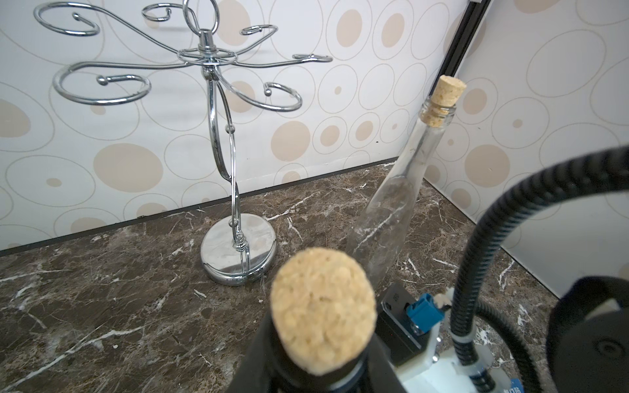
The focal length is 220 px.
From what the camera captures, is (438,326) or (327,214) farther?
(327,214)

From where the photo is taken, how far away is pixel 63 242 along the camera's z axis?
411 millimetres

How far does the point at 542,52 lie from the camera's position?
436 millimetres

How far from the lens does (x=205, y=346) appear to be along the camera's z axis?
0.326m

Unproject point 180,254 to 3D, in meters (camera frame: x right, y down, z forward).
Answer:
(-0.252, 0.106, 0.420)

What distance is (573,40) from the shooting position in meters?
0.397

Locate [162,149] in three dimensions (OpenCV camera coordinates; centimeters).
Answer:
(-29.3, -8.4, 43.1)

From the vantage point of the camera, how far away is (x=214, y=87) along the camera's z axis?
0.231 metres

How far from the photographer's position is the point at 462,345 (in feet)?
0.388

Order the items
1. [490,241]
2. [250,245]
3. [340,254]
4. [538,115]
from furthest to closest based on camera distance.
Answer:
[538,115] → [250,245] → [490,241] → [340,254]

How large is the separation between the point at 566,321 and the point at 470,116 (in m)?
0.637

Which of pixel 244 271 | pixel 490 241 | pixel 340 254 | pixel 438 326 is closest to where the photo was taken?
pixel 340 254

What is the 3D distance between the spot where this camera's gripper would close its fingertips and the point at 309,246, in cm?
36.9

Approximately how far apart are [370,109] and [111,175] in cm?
59.5

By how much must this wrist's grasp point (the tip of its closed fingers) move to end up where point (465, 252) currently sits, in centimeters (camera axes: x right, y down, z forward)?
(6.9, -2.6, 0.4)

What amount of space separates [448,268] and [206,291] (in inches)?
18.62

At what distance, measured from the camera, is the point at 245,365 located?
0.064 metres

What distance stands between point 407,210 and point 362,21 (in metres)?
0.382

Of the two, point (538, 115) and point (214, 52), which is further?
point (538, 115)

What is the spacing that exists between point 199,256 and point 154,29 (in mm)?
352

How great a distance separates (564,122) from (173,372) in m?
0.784

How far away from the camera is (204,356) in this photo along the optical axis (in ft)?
1.043

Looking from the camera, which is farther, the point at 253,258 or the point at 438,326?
the point at 253,258

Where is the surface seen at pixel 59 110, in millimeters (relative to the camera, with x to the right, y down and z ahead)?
(-384, -121, 334)

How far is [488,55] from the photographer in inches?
20.35

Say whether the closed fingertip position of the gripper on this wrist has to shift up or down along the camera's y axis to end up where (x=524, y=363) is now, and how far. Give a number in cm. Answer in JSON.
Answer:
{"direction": "down", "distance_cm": 4.7}

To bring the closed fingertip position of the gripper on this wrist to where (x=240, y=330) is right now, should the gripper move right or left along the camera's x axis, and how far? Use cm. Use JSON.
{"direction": "left", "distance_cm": 11.1}
